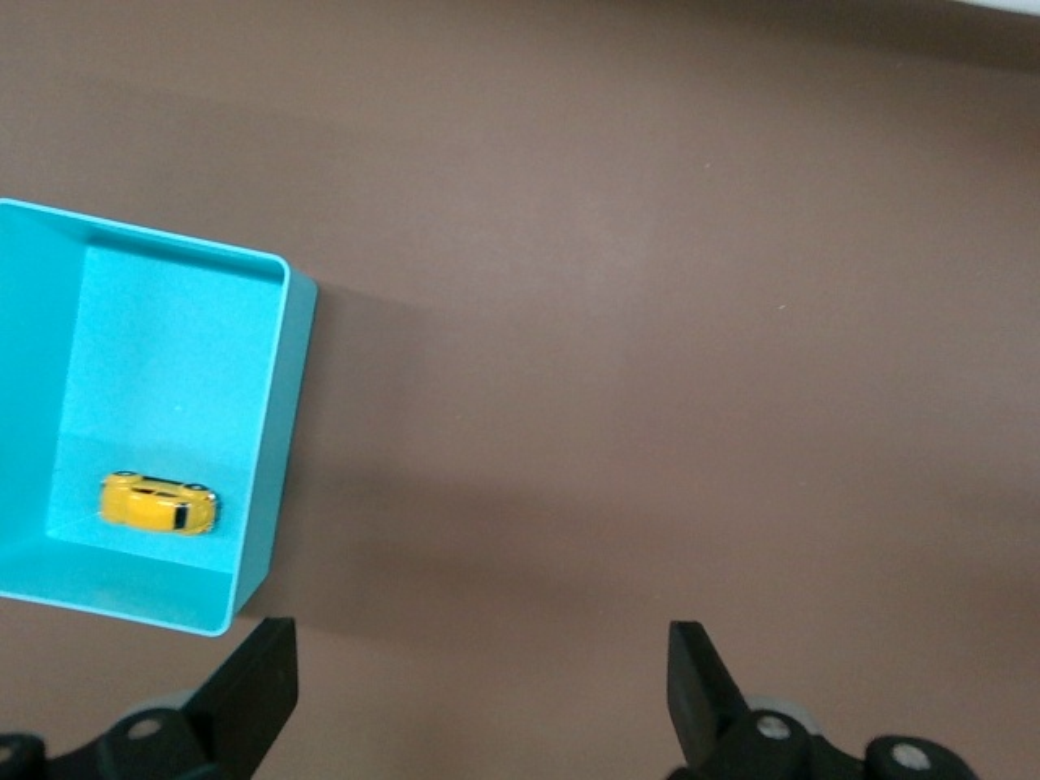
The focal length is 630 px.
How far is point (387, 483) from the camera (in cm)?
61.3
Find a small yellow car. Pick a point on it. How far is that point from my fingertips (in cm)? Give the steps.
Where the fingertips would meet: at (485, 635), depth ≈ 16.4 cm
Small yellow car: at (142, 502), depth ≈ 56.0 cm
Forward = object depth - fingertip depth = 56.0 - 16.4 = 39.6 cm
Right of the fingertips ≈ -33.3 cm
Down from the fingertips ≈ 3.3 cm
Straight-line distance = sqrt(forward^2 + right^2 + down^2) = sqrt(39.6^2 + (-33.3)^2 + 3.3^2) = 51.8 cm
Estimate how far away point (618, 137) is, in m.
0.58
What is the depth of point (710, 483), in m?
0.61
